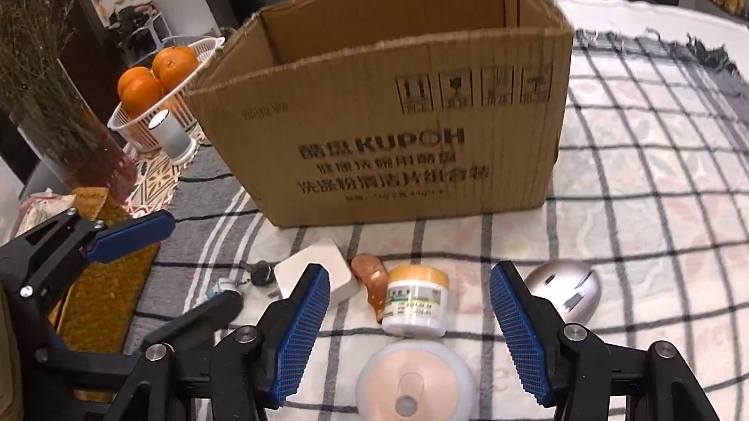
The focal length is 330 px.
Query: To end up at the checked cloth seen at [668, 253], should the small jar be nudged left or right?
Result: right
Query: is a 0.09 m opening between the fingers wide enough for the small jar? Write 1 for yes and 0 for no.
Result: 1
